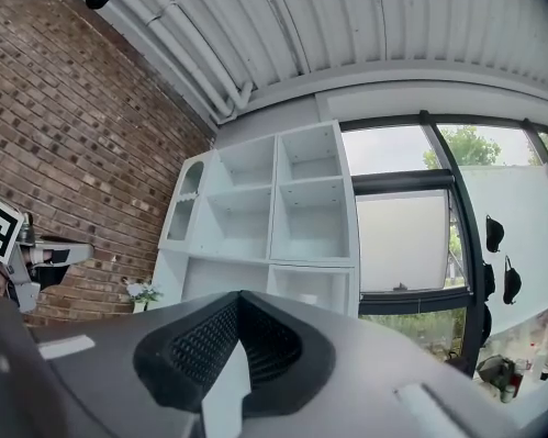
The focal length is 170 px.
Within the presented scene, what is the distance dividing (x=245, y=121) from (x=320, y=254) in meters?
1.434

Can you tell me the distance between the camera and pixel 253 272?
923 millimetres

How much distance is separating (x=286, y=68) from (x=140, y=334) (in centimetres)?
186.1

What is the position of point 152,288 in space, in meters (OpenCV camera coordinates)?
(-0.591, 0.359, 0.655)

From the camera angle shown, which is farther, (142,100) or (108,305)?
(142,100)

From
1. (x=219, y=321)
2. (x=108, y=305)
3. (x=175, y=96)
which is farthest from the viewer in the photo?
(x=175, y=96)

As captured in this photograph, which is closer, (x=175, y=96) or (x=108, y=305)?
(x=108, y=305)

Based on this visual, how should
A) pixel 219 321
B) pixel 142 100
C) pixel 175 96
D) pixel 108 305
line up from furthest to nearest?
pixel 175 96, pixel 142 100, pixel 108 305, pixel 219 321

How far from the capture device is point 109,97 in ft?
1.748

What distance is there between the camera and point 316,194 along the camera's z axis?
2.439 ft

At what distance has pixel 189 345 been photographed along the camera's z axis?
0.196ft

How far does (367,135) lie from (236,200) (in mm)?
1367

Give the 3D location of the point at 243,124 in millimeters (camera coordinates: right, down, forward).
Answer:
(-281, -942, 1483)

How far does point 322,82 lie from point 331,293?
5.075ft

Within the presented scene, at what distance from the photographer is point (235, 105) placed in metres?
1.311

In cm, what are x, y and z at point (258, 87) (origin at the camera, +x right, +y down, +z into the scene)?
(-10.6, -132.5, 139.2)

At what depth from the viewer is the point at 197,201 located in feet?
2.678

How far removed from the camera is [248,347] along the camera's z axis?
93 mm

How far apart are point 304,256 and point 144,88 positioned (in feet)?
5.000

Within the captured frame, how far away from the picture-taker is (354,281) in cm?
48.5

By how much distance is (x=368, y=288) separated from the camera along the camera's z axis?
3.342 feet

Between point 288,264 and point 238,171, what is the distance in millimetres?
781
